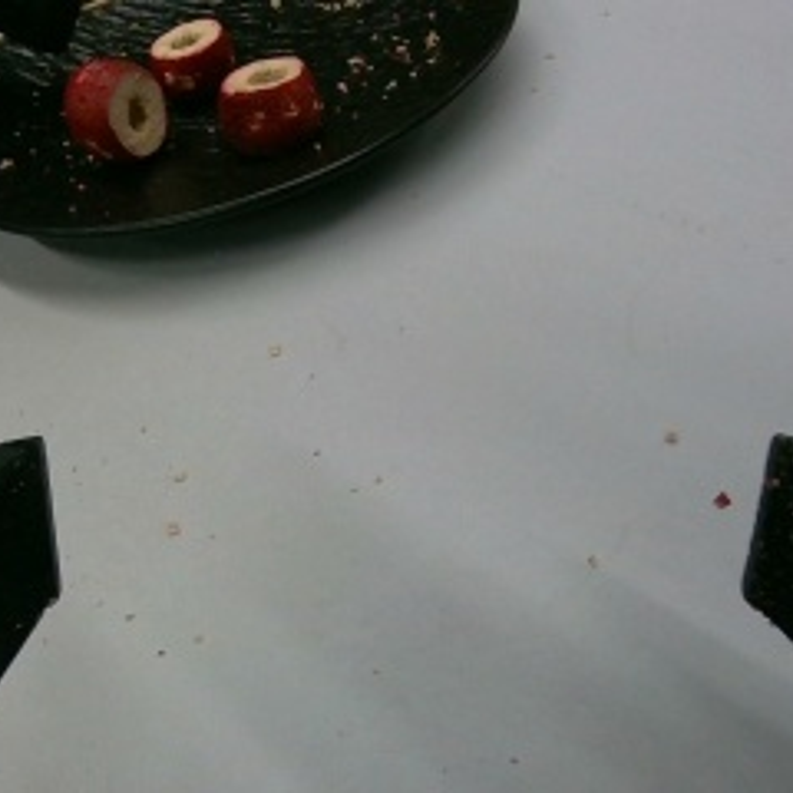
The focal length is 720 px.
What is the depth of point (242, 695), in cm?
12.7
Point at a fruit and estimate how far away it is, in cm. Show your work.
Location: (113, 100)
Edge pixels: (115, 57), (115, 160)
Apparent size = 160 - 57 = 103 px
Physical size ≈ 3.0 cm
Depth = focal length * physical size / apparent size = 720 * 3.0 / 103 = 21.0 cm
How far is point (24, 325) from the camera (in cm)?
20.9
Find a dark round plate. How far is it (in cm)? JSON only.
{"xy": [394, 54], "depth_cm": 23.5}
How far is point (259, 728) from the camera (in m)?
0.123
